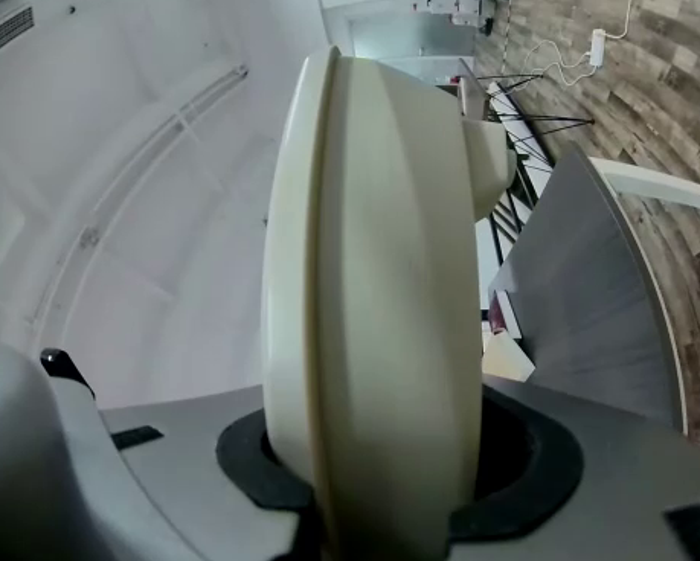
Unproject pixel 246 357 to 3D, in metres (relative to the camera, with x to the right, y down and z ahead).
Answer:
(-1.670, 1.224, 3.588)

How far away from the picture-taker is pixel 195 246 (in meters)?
2.639

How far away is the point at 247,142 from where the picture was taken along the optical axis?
3.145 meters

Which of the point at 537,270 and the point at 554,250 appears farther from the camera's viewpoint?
the point at 537,270

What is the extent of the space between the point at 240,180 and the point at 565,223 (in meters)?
3.776

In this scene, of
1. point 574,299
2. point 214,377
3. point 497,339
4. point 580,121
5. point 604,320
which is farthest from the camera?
point 214,377

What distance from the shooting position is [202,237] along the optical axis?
271.2 cm

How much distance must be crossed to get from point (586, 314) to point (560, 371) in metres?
0.163

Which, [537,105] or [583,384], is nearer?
[583,384]

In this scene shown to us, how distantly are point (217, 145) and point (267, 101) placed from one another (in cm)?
106.3

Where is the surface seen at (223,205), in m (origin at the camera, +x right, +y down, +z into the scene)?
(-1.763, -0.987, 2.963)

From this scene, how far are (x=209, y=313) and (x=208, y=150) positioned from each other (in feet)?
6.756

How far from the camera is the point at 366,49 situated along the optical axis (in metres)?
3.307

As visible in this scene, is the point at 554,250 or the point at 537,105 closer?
the point at 554,250

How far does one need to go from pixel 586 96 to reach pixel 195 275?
13.149 ft

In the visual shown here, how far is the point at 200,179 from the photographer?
8.330ft

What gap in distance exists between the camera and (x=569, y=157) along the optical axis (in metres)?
0.296

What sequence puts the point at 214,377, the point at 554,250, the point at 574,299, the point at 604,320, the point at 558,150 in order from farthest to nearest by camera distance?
the point at 214,377, the point at 558,150, the point at 554,250, the point at 574,299, the point at 604,320

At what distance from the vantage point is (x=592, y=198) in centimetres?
25.0

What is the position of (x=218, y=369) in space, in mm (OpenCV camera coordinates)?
(-1851, 1242, 3045)

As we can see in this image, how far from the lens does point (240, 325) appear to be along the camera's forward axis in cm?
347.6

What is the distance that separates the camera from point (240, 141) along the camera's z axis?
9.847ft

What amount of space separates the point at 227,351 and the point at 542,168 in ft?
14.061
